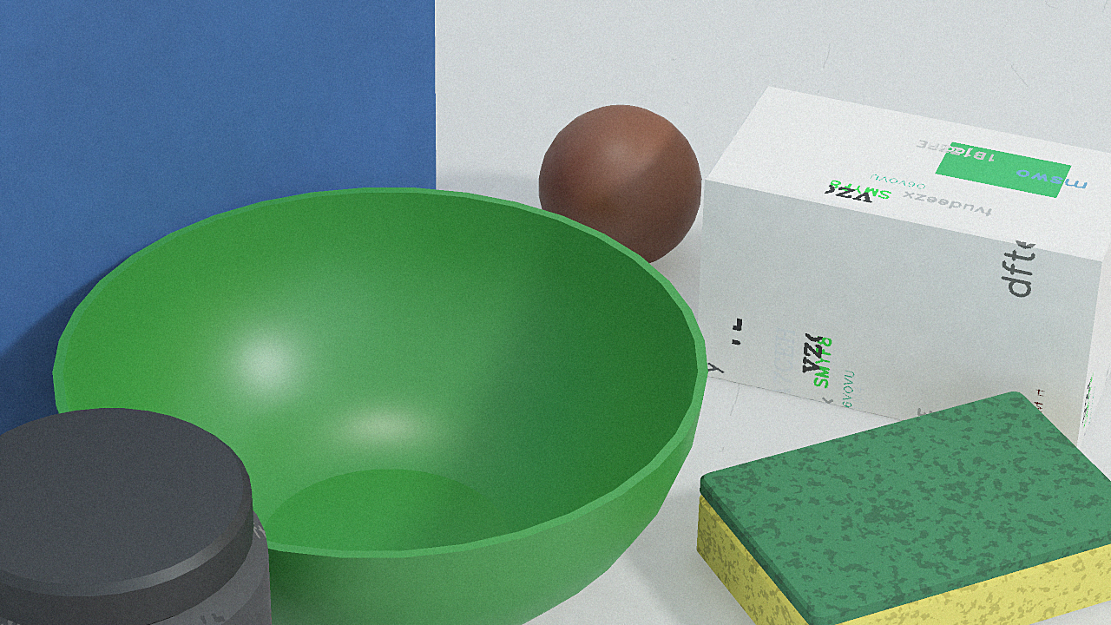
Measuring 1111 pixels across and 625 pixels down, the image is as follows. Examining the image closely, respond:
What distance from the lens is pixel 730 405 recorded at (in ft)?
3.234

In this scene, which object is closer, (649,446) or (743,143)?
(649,446)

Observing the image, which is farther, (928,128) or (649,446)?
(928,128)

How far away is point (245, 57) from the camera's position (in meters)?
0.925

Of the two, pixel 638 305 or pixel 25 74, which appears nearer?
pixel 25 74

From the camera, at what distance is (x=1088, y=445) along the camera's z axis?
0.970 m

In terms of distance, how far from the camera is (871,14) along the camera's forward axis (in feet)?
3.986

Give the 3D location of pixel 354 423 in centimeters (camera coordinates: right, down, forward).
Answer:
(-6.4, 3.5, 95.7)

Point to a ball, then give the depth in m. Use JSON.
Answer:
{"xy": [624, 178], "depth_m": 1.017}

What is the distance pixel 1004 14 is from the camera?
3.992ft

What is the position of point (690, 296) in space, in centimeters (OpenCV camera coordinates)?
(4.7, -0.6, 104.0)

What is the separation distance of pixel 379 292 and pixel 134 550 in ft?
0.842

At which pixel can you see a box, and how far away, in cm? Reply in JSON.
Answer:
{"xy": [906, 262], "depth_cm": 94.7}

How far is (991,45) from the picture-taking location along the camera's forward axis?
119.5 centimetres

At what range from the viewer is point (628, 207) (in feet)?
3.340

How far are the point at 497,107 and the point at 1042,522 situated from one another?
0.338m

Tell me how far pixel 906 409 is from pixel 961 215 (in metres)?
0.072

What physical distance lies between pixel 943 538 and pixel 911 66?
1.118 ft

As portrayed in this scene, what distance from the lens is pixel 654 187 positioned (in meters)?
1.019
